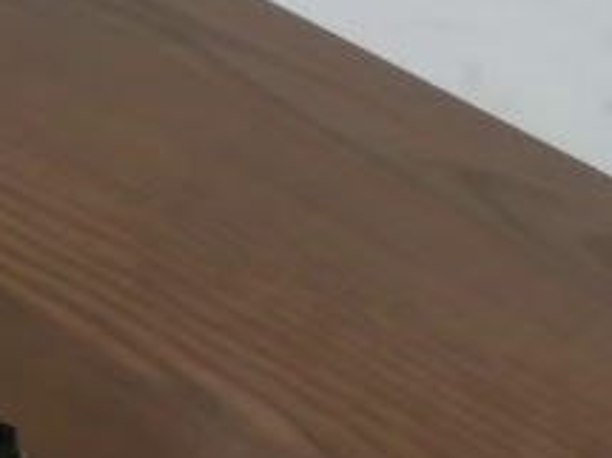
the depth at pixel (607, 115)? Roughly is fine. Answer in a sentence.

Looking through the camera, pixel (607, 115) is about 59 cm away.

Can you tell me whether pixel (362, 439) or pixel (320, 83) is closer to the camera? Answer in a sentence.

Comparing pixel (362, 439) with pixel (320, 83), the nearer to the camera is pixel (362, 439).

distance from pixel (362, 439) to pixel (75, 339)? Roughly is fine. Answer in a sentence.

The Euclidean distance from pixel (362, 439) to pixel (75, 339) measures 11 cm.

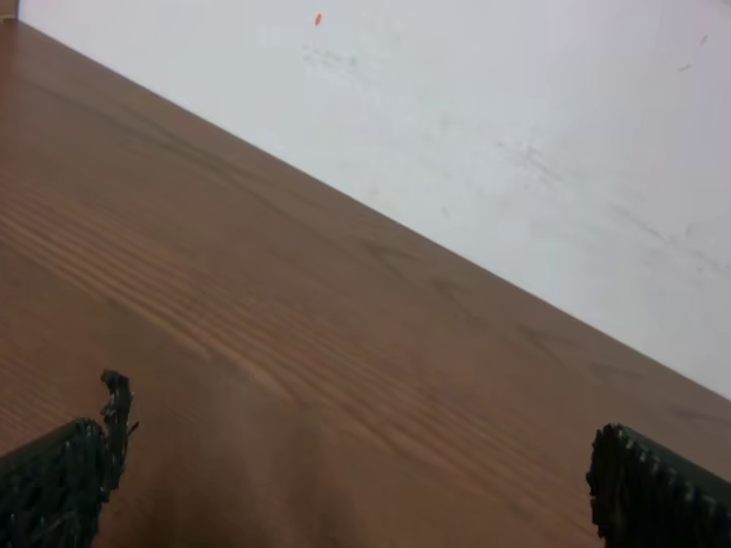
the depth at pixel (215, 261)? Roughly is fine. Answer in a sentence.

Looking through the camera, pixel (215, 261) is about 40 cm away.

Can you tell me whether pixel (17, 484) or pixel (513, 78) is closer to the camera? Answer in a sentence.

Comparing pixel (17, 484) with pixel (513, 78), the nearer to the camera is pixel (17, 484).

distance from pixel (325, 46) to pixel (215, 261)? Roughly is fine. Answer in a sentence.

The Euclidean distance from pixel (325, 46) to pixel (215, 261) measures 30 cm.

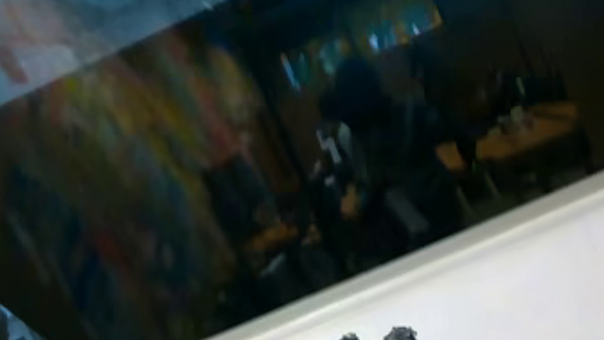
the depth at pixel (500, 90)? Roughly is fine. Answer in a sentence.

Looking through the camera, pixel (500, 90) is about 103 cm away.

Can you tell me whether pixel (358, 283) or pixel (353, 22) is closer to the camera? Answer in a sentence.

Comparing pixel (358, 283) with pixel (353, 22), the nearer to the camera is pixel (358, 283).

distance from pixel (353, 22) to pixel (502, 243)? Roughly is fine. Answer in a sentence.

The Euclidean distance from pixel (353, 22) to pixel (502, 243) measures 50 cm.

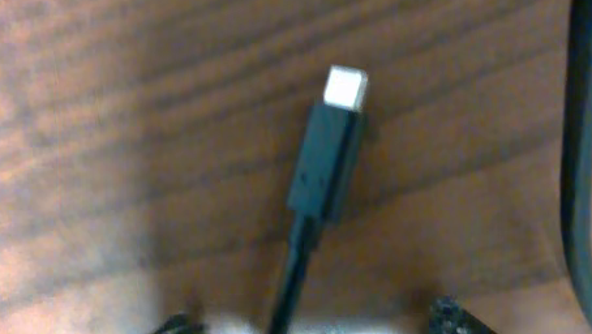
the depth at pixel (541, 277)? Roughly is fine. Answer in a sentence.

Looking through the camera, pixel (541, 277) is about 9 cm away.

distance from pixel (330, 116) to pixel (541, 277)? Roughly is fine. Answer in a sentence.

The Euclidean distance from pixel (330, 116) to pixel (541, 277) measures 6 cm.

